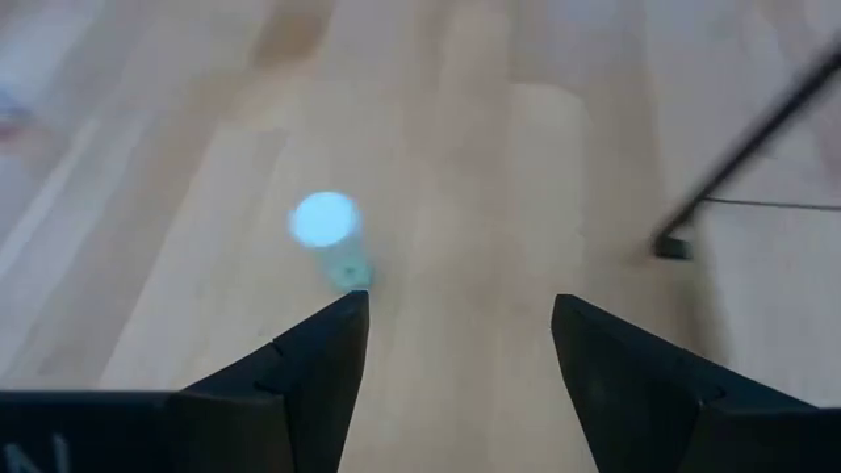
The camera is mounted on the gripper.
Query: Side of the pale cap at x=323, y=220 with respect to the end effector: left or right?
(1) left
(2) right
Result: (1) left
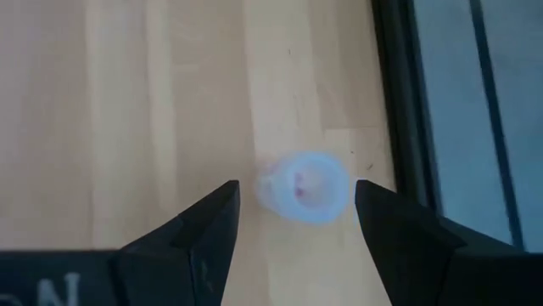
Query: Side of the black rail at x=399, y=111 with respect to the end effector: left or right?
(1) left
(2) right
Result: (2) right
